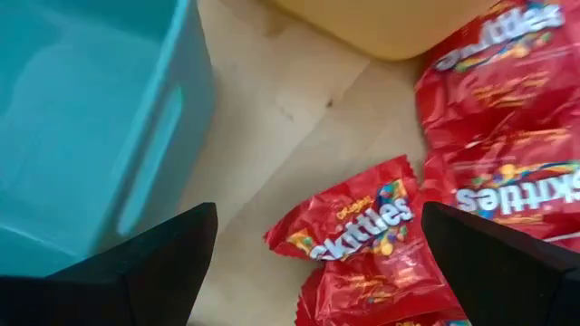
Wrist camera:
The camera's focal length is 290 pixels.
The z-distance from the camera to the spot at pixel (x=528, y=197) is 136 mm.
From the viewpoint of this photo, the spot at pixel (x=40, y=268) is 132 mm away.
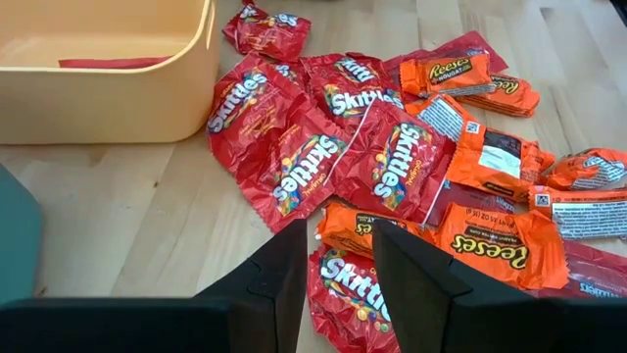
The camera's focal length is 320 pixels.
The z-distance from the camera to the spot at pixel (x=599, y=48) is 326 mm.
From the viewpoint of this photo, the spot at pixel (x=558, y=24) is 345 mm away.
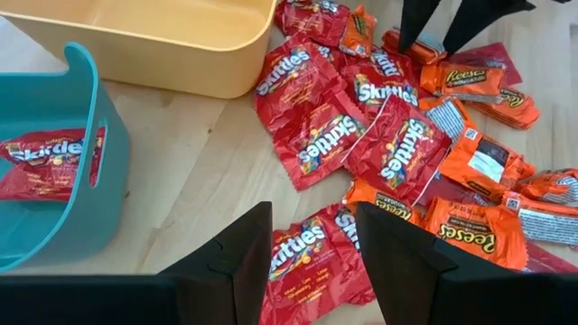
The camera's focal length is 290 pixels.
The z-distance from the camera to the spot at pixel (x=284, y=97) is 263 mm.
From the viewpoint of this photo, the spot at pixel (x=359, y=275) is 209 mm away.
